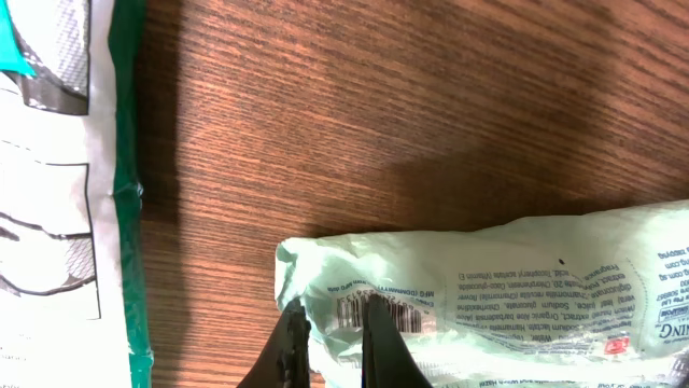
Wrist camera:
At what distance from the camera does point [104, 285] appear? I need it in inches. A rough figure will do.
3 inches
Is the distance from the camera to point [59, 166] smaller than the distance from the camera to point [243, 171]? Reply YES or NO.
YES
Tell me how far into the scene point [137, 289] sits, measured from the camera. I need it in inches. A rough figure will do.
3 inches
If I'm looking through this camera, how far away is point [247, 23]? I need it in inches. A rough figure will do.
3 inches
